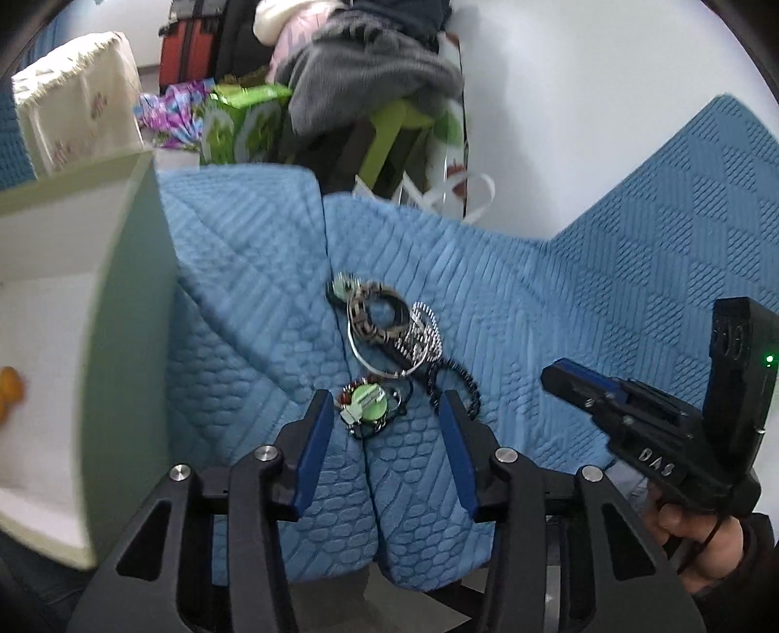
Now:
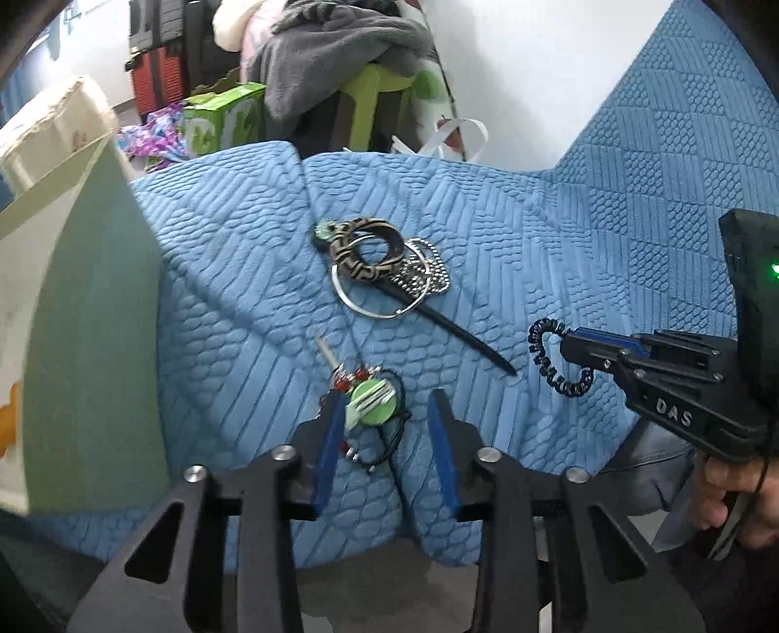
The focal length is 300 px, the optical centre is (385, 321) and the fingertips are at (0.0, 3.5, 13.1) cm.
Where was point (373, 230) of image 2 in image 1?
[385, 297]
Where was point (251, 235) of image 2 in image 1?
[269, 274]
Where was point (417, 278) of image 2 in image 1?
[417, 347]
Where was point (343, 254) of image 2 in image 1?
[361, 319]
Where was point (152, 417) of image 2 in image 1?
[161, 441]
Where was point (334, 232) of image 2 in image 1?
[351, 295]
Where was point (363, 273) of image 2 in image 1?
[377, 338]
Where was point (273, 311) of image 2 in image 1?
[286, 358]
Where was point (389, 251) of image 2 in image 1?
[395, 318]
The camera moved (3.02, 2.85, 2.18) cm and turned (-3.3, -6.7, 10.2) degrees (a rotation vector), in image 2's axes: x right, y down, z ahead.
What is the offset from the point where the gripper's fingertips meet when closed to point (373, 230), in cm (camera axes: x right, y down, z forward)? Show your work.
Match in image 1: (385, 297)
Lens distortion: too large to triangulate
Estimated depth ≈ 20.0 cm
Right of the camera ≈ -0.8 cm
Down from the camera ≈ -6.3 cm
Offset = (right, down, depth) − fingertips = (-0.8, -6.3, 20.0) − (0.0, 3.5, 13.1) = (-0.8, -9.8, 6.9) cm
Would the fingertips close on that exact spot? no
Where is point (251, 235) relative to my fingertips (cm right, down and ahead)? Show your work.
Match in image 1: (269, 274)
Lens distortion: too large to triangulate
Estimated depth ≈ 20.0 cm
Right of the camera ≈ -9.9 cm
Down from the camera ≈ -6.3 cm
Offset = (right, down, depth) − fingertips = (-9.9, -6.3, 20.0) − (0.0, 3.5, 13.1) = (-9.9, -9.8, 6.9) cm
Would the fingertips close on that exact spot? no
